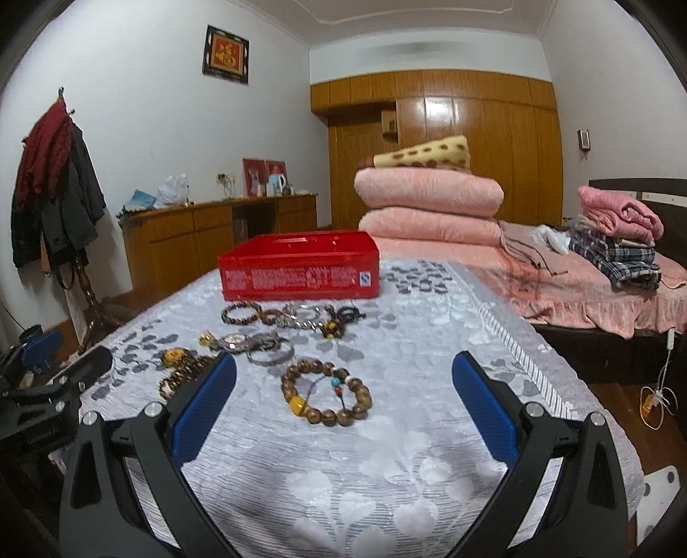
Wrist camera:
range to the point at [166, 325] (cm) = 30.2
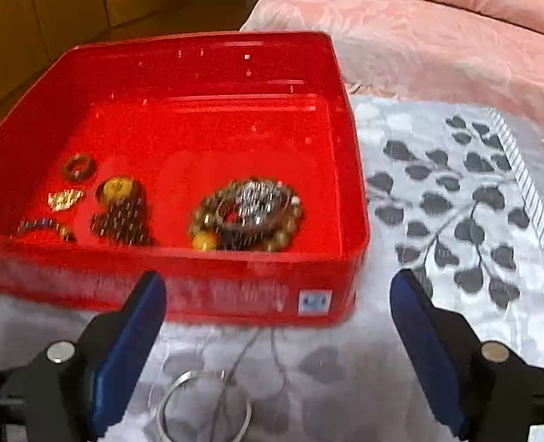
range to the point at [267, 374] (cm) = 18.7
